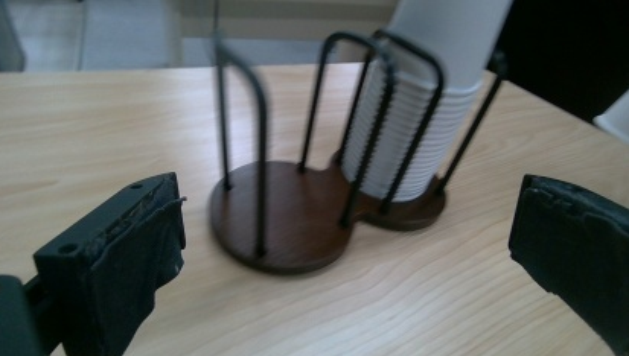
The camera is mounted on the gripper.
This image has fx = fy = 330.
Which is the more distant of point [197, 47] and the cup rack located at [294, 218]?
Point [197, 47] is further away.
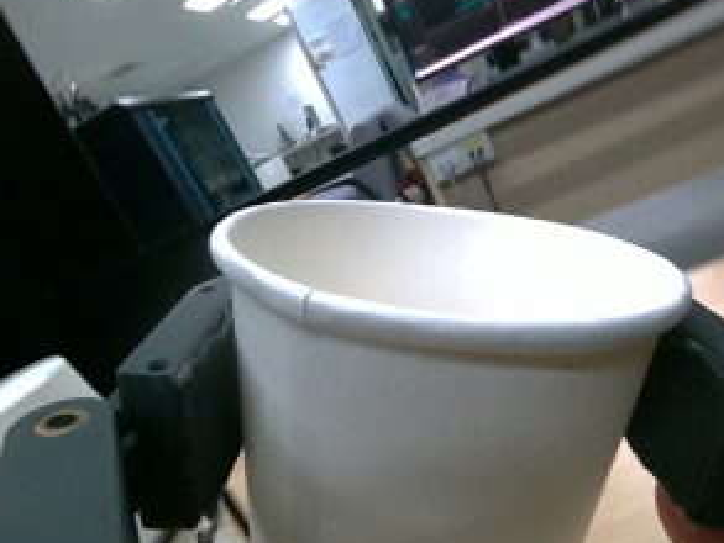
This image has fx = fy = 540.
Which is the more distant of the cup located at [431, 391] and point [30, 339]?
Point [30, 339] is further away.
